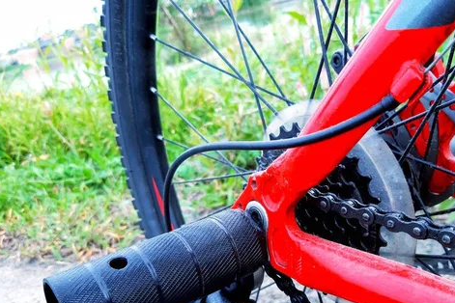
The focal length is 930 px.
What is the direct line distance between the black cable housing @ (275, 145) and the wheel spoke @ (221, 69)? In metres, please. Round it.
0.22
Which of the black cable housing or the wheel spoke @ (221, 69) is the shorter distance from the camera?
black cable housing
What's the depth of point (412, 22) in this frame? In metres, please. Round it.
0.50
